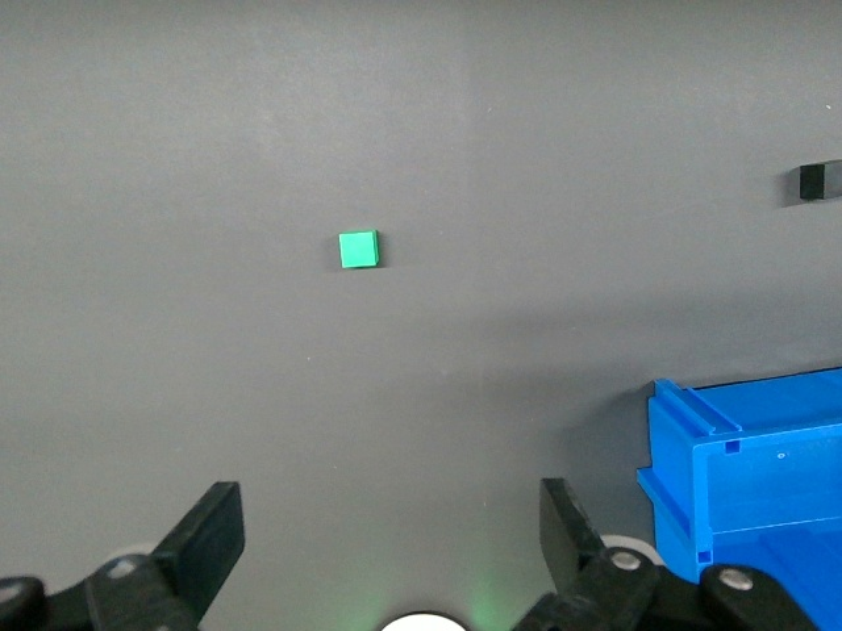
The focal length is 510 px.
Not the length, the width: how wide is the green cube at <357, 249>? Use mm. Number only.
41
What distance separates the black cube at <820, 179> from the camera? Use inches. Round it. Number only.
21
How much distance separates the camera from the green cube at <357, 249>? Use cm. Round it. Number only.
53
